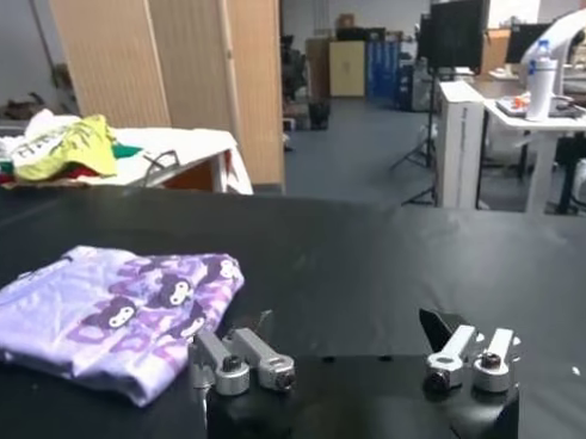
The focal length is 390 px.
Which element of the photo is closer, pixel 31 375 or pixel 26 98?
pixel 31 375

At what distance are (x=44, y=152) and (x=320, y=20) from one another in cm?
679.8

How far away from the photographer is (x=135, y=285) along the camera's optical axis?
0.456 metres

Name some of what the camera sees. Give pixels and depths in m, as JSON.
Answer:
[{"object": "T-shirt", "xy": [100, 316], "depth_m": 0.423}]

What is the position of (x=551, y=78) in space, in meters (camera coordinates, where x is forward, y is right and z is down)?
(1.181, 0.828, -0.453)

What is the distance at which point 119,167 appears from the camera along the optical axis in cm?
107.1

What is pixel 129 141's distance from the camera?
1336mm

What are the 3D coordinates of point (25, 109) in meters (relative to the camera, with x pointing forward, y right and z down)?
(3.638, -2.320, -0.961)

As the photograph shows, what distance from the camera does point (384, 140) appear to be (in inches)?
174.67

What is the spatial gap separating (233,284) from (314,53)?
7.266 m

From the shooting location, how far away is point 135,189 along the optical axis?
889 mm

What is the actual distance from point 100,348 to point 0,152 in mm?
1179

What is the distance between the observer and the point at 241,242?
0.615m

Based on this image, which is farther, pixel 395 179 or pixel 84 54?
pixel 395 179

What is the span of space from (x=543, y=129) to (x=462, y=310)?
3.470 ft

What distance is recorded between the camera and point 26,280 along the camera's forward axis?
1.610ft

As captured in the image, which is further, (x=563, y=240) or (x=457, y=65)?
(x=457, y=65)

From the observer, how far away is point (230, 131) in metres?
2.440
